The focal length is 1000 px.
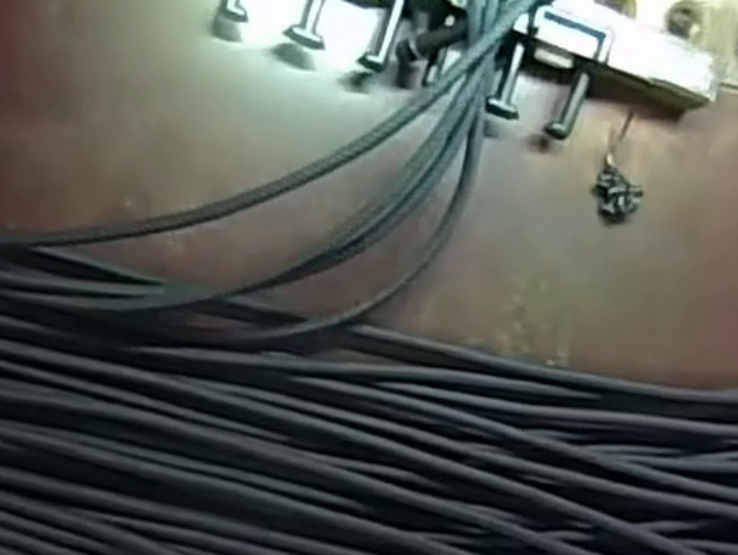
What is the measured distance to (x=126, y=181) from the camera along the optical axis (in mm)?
284

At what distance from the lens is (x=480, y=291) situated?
306 mm

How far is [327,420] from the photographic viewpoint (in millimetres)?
294

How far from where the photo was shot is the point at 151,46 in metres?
0.281

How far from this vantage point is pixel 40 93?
0.916ft

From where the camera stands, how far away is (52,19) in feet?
0.912

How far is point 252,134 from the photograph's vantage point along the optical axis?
28.8cm

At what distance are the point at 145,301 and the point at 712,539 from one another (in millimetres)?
182

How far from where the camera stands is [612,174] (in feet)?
1.011

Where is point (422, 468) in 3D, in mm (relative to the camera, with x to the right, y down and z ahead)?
(15, 55, 293)

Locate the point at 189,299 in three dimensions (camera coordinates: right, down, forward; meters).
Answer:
(-0.050, 0.006, 0.277)

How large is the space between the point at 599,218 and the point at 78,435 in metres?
0.168

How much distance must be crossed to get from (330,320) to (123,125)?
8.1 centimetres

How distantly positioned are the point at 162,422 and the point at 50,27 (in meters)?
0.115

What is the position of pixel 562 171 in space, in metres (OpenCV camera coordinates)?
(0.059, -0.033, 0.309)

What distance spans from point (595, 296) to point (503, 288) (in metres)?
0.030

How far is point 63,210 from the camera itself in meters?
0.282

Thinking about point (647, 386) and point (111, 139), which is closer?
point (111, 139)

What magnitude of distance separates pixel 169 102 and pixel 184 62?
0.040 feet

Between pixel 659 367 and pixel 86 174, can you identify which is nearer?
pixel 86 174
